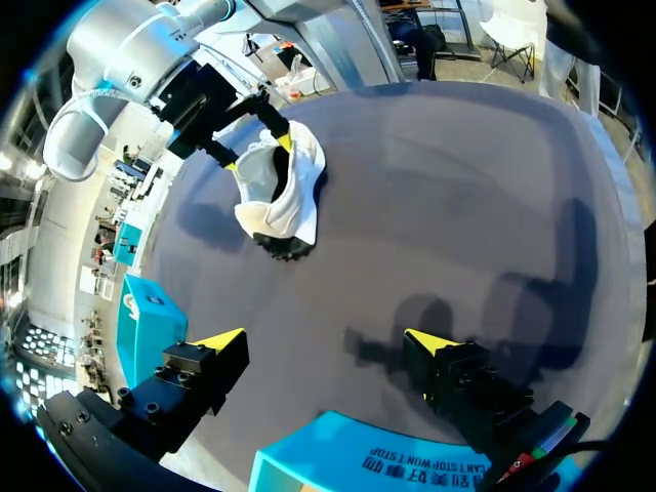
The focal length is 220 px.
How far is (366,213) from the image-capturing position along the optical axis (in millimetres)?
310

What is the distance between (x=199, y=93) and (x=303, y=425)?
449 millimetres

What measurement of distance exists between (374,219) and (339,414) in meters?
0.277

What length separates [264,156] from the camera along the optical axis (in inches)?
13.35

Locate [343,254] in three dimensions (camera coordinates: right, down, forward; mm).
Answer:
(25, 5, 307)

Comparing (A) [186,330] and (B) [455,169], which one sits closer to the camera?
(B) [455,169]

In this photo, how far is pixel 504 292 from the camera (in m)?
0.189

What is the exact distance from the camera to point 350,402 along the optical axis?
23.3cm

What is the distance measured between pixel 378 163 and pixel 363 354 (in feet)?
0.940

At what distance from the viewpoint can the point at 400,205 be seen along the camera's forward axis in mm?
289

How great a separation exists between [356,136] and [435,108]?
17.1cm

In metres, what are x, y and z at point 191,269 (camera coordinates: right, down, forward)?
(-0.361, 0.048, 0.499)

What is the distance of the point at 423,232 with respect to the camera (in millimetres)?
262

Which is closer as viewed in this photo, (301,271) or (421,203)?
(421,203)

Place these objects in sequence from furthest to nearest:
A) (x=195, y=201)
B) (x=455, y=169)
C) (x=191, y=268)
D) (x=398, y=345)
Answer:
(x=195, y=201) > (x=191, y=268) > (x=455, y=169) > (x=398, y=345)

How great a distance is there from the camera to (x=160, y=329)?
0.378 metres

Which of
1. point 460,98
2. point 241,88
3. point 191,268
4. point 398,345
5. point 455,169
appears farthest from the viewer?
point 241,88

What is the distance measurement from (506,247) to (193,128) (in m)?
0.387

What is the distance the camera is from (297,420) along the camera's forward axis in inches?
9.93

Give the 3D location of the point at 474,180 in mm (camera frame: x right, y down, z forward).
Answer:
(210, -100, 245)

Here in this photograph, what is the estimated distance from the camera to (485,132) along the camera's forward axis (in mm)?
251

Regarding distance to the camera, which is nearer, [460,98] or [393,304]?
[393,304]

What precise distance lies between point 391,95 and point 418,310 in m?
0.428
